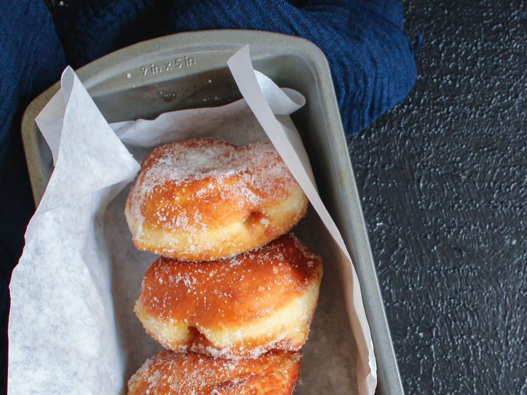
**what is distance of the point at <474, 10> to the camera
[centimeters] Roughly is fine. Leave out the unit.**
56

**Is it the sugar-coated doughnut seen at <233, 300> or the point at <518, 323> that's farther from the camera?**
point at <518, 323>

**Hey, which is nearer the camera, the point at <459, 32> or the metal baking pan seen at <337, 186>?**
metal baking pan seen at <337, 186>

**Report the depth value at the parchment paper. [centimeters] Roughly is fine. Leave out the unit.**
51

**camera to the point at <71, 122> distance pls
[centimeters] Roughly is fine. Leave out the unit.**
46

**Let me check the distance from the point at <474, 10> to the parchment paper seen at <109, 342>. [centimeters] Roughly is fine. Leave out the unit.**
24

